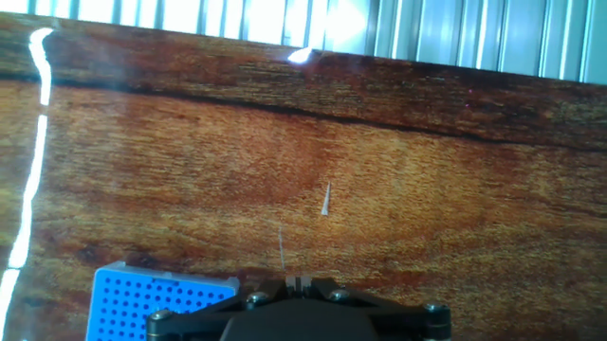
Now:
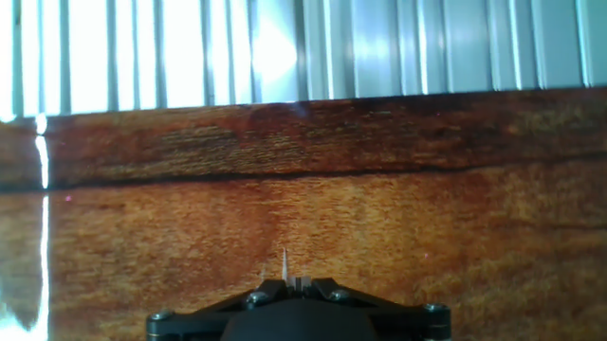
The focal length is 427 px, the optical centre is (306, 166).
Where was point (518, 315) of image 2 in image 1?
[519, 276]
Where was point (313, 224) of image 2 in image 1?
[358, 166]
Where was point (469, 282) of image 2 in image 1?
[483, 240]
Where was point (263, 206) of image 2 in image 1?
[317, 142]
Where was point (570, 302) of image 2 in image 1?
[566, 274]
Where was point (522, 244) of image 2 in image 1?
[535, 217]
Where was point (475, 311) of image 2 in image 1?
[482, 266]
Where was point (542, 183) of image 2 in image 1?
[565, 167]
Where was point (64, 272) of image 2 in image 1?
[138, 165]
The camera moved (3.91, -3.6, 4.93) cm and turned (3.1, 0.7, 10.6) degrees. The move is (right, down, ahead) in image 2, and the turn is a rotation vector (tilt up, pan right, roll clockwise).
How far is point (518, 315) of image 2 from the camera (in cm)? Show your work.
Same point in image 1: (519, 276)
Lens distortion: small
With the camera's turn undone = (519, 276) rotated by (-3.1, -0.7, -10.6) degrees = (534, 259)
Parallax in y = 259 − 315 = -56 px
Pixels from centre = 259 − 166 = 93 px
Depth = (focal length × move down − pixels from centre × move ahead) / parallax = (427 × (-3.6) − 93 × 4.93) / (-56) = (-1537.2 − 458.49) / (-56) = -1995.69 / (-56) = 35.6 cm
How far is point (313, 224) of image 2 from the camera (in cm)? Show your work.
Same point in image 1: (358, 166)
Lens distortion: small
With the camera's turn undone = (358, 166) rotated by (-3.1, -0.7, -10.6) degrees = (354, 180)
Parallax in y = 180 − 224 = -44 px
Pixels from centre = 180 − 166 = 14 px
Depth = (focal length × move down − pixels from centre × move ahead) / parallax = (427 × (-3.6) − 14 × 4.93) / (-44) = (-1537.2 − 69.02) / (-44) = -1606.22 / (-44) = 36.5 cm
